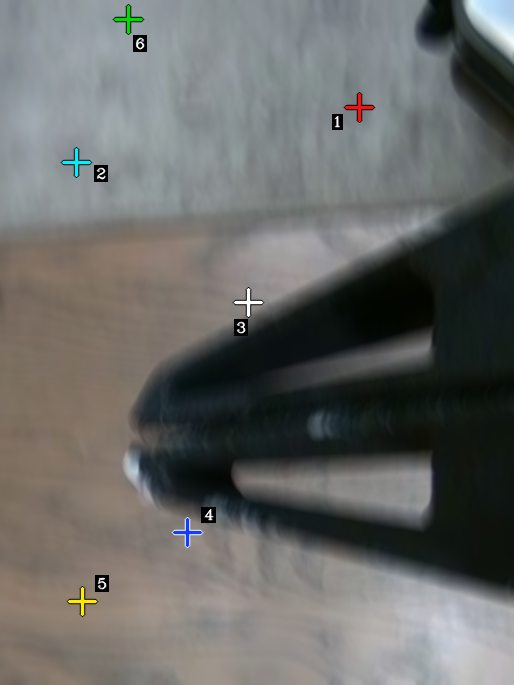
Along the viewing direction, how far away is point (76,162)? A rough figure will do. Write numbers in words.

seventy-eight centimetres

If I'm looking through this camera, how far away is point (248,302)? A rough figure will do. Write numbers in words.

seventy-two centimetres

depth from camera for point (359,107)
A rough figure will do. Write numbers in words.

seventy-two centimetres

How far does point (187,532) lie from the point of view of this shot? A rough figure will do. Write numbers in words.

seventy centimetres

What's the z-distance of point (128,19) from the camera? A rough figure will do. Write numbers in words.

seventy-nine centimetres

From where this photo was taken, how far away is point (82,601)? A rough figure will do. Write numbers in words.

seventy-one centimetres

